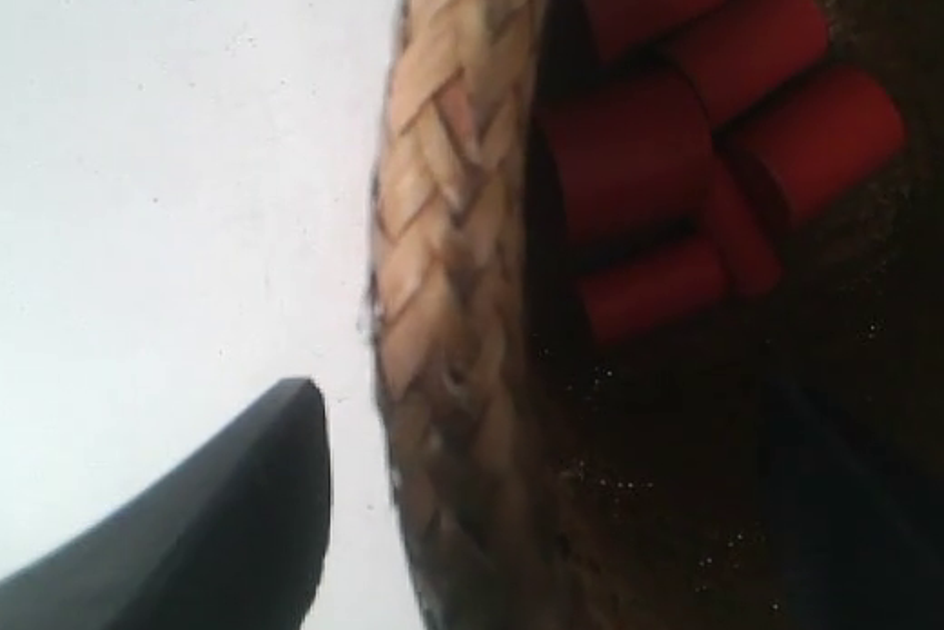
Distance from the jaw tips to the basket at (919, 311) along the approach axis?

about 18.9 cm

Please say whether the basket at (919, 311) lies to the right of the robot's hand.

yes

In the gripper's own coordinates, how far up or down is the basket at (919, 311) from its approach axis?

down 7.9 cm

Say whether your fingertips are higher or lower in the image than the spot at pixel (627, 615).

higher

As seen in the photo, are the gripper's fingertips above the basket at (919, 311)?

no

